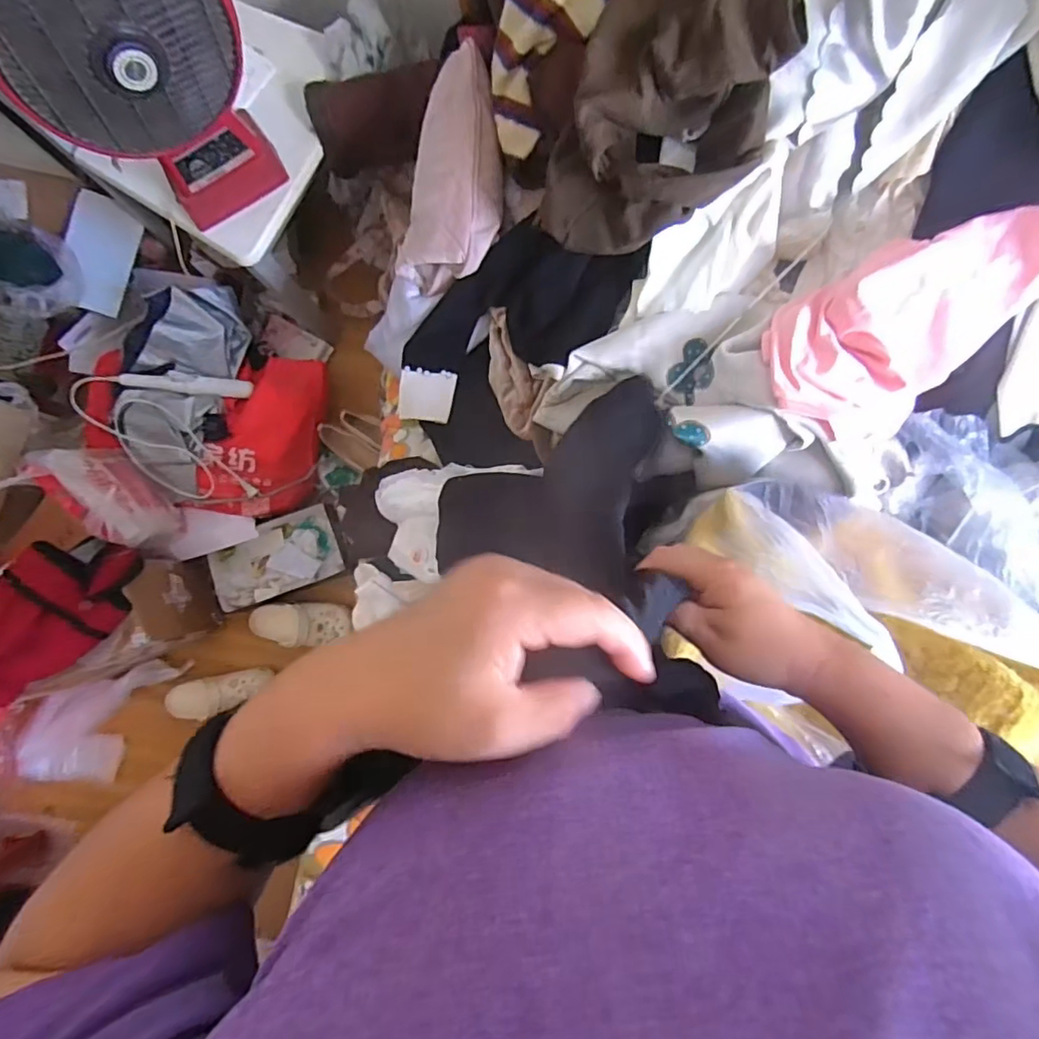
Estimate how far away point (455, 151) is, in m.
0.769
